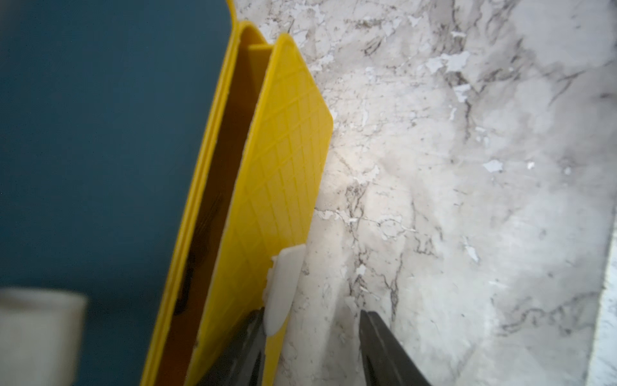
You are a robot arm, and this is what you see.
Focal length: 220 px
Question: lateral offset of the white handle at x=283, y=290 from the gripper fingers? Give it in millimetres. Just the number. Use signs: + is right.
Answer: -13

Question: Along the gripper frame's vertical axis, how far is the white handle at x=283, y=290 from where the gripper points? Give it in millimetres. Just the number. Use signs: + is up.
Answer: 3

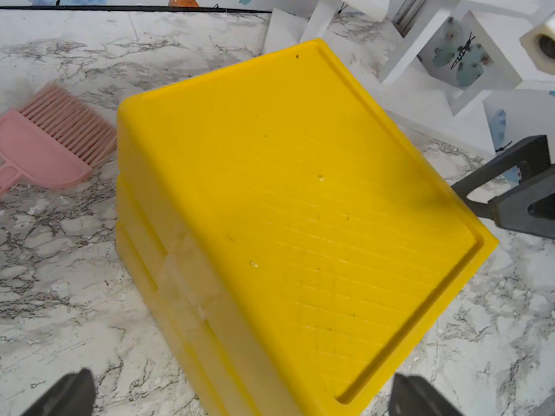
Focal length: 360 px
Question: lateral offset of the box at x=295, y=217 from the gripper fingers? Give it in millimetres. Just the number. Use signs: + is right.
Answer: 32

